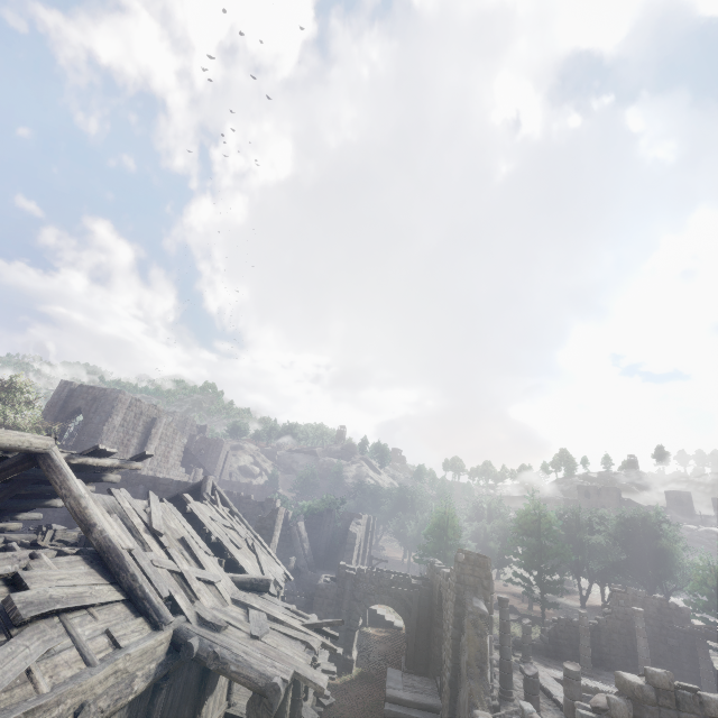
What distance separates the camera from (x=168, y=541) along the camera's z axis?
392 inches

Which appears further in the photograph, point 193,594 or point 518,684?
point 518,684

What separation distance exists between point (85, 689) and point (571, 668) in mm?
13139

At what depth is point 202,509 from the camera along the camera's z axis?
13734mm

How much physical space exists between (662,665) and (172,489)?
3506 centimetres

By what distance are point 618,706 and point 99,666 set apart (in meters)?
11.0

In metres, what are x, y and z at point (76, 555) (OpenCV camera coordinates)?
(-5.81, 4.06, 7.40)

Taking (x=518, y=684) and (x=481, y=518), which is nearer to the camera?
(x=518, y=684)

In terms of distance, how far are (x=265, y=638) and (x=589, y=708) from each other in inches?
318

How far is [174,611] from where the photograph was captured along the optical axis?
15203 millimetres

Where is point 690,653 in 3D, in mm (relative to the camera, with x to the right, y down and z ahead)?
(22061, 19598, 23891)

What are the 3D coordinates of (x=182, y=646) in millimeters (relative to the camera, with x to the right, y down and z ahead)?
(-3536, 5758, 7184)

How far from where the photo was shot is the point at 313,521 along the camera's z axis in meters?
41.3

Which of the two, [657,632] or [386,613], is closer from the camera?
[657,632]

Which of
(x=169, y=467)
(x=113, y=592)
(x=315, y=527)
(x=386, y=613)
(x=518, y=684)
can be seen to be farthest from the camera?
(x=315, y=527)

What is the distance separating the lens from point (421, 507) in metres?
67.9

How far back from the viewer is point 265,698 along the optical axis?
710 centimetres

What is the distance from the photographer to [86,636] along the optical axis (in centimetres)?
591

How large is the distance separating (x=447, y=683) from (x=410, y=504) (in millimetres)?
62498

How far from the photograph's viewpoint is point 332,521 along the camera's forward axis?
4091cm

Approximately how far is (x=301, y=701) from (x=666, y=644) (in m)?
27.8

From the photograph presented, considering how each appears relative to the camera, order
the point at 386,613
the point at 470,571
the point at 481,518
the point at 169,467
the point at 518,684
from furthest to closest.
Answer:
the point at 481,518 → the point at 169,467 → the point at 386,613 → the point at 518,684 → the point at 470,571

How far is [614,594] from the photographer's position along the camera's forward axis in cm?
2570
